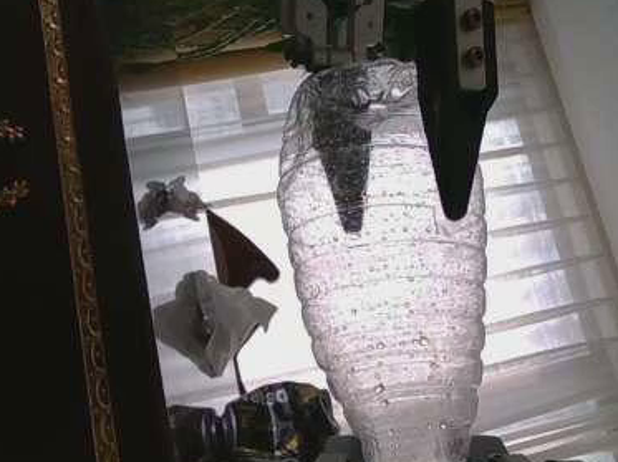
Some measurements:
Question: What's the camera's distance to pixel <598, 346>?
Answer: approximately 79.3in

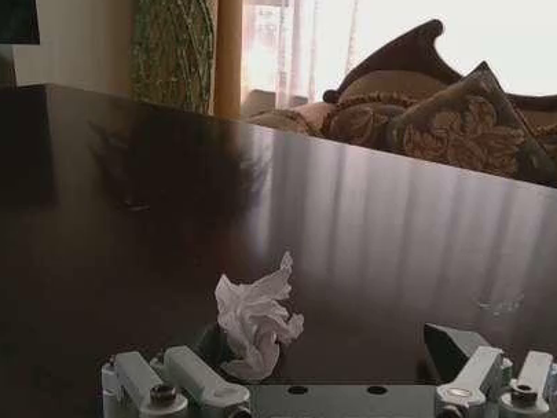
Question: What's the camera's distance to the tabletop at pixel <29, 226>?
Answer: approximately 11.8in

